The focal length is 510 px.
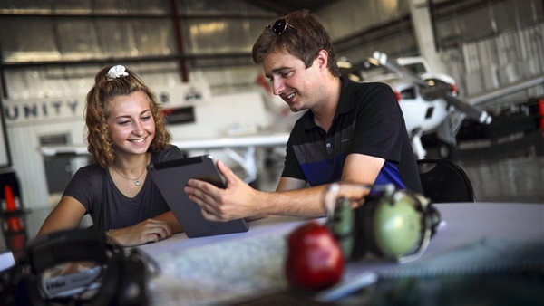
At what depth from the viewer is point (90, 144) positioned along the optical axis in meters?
2.00

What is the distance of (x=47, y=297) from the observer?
3.08 ft

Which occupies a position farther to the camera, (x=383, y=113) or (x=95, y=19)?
(x=95, y=19)

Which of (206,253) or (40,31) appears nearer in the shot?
(206,253)

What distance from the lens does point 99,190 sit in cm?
190

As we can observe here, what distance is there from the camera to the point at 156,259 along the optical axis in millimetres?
1021

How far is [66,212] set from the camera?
1.80 meters

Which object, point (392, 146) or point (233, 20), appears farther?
point (233, 20)

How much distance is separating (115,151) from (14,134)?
11.8 metres

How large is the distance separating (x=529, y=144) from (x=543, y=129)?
6.53ft

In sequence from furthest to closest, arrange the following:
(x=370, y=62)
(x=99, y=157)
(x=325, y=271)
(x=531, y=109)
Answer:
(x=531, y=109) → (x=370, y=62) → (x=99, y=157) → (x=325, y=271)

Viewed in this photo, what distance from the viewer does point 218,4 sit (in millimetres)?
17688

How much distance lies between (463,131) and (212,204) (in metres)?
11.2

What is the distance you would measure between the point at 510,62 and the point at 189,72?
377 inches

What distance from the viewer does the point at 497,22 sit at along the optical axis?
13930 millimetres

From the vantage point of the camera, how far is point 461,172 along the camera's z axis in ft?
5.60

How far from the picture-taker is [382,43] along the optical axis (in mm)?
17141

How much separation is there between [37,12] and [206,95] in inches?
199

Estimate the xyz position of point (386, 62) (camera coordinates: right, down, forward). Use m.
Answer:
(1.82, -1.45, 8.05)

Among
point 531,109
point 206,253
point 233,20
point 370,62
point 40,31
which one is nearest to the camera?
point 206,253

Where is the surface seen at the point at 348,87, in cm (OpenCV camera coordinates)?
(27, -23, 179)

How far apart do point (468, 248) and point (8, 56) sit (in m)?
14.3

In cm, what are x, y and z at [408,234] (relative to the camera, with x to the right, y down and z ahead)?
(22, 13, 81)
